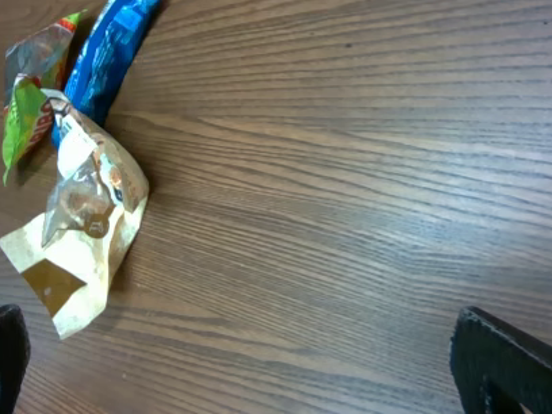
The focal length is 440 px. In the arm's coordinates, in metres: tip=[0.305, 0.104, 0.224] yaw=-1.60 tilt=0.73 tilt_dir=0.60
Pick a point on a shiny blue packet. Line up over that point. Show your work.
Shiny blue packet: pixel (110, 49)
Spot straight below the gripper: (398, 264)
Gap right in the image ≈ -0.257 m
Gap up in the image ≈ 0.199 m
Image right, in the arm's axes = (cos(yaw), sin(yaw)) = (cos(-1.60), sin(-1.60)) = (-0.029, -1.000)
Image up, in the arm's axes = (-sin(yaw), cos(yaw)) = (1.000, -0.029)
Move = gap right × image right + gap up × image up = -0.257 × (-0.029, -1.000) + 0.199 × (1.000, -0.029) = (0.206, 0.251) m
Goal = tip + move = (0.305, 0.104) + (0.206, 0.251) = (0.511, 0.355) m
Length of the move = √(0.206² + 0.251²) = 0.325 m
Lined up before moving (within 0.02 m)? 0.325 ≥ 0.02, so no
